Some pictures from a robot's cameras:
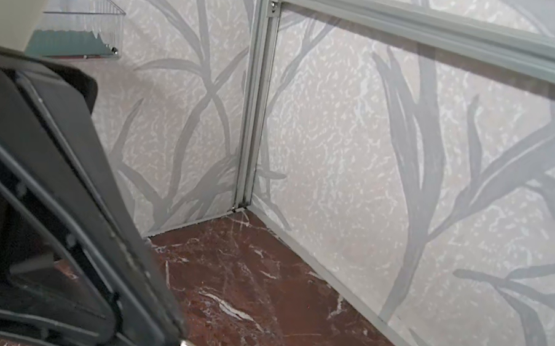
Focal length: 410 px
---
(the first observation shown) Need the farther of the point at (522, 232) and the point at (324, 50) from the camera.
The point at (324, 50)
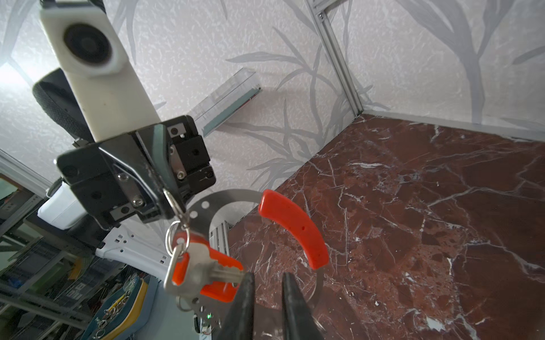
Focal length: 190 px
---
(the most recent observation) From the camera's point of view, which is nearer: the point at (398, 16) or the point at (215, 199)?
The point at (215, 199)
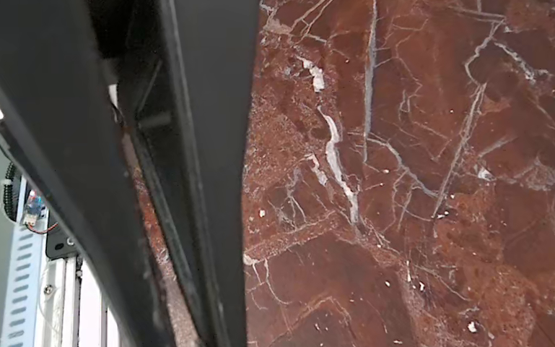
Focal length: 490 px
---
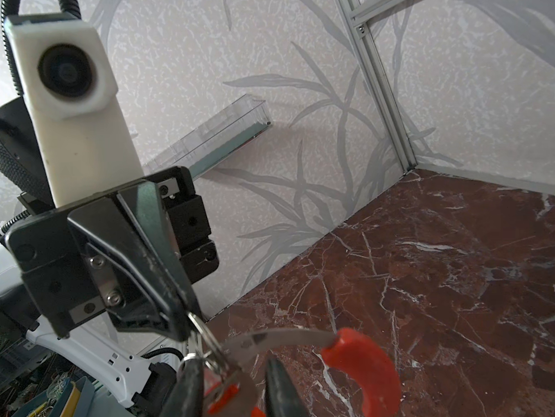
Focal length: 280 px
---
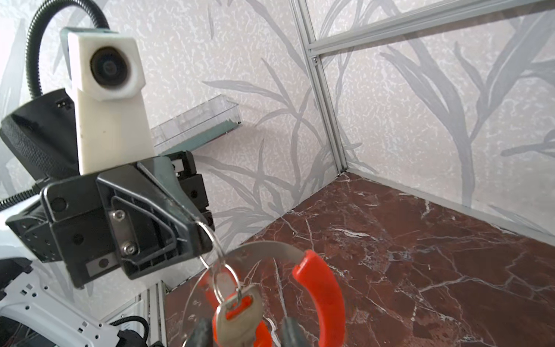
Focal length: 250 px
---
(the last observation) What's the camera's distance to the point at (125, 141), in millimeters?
163 mm
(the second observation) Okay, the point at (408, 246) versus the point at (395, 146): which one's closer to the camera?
The point at (408, 246)
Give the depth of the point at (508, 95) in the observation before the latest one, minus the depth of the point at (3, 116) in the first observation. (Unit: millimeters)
476 mm
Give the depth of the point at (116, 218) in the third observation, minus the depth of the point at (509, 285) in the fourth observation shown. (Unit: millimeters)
-386 mm
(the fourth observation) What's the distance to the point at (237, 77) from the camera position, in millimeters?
666 mm
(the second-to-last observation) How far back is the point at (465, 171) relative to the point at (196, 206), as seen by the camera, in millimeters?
535 mm
